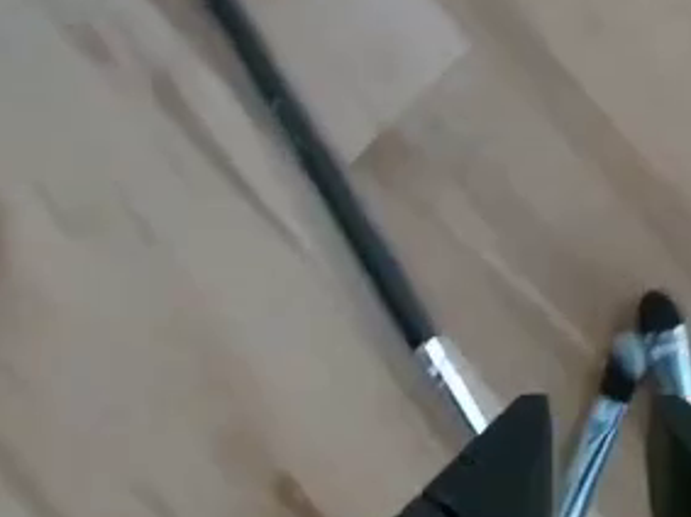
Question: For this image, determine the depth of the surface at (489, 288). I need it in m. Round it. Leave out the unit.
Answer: 0.16

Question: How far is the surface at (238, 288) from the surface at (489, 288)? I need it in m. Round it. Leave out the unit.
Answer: 0.05

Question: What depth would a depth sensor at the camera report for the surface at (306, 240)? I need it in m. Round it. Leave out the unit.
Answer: 0.17

